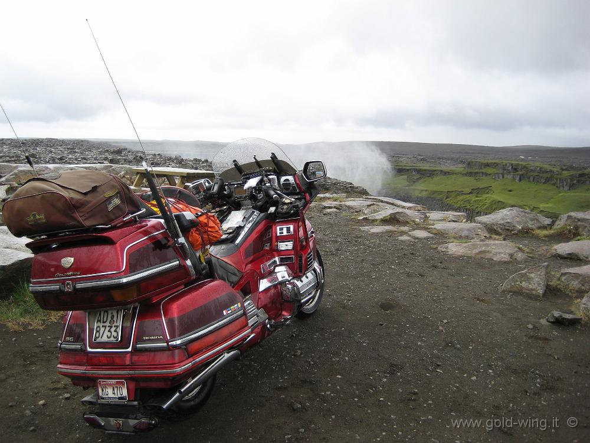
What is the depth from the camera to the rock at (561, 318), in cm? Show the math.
Edges: (546, 316), (581, 321)
Physical span across the view ≈ 37.7 cm
Span in the image = √((581 − 546)² + (321 − 316)²) = 35 px
Focal length ≈ 410 px
Distance = focal length × physical span ÷ span in the image = 410 × 37.7 ÷ 35 = 441.6 cm
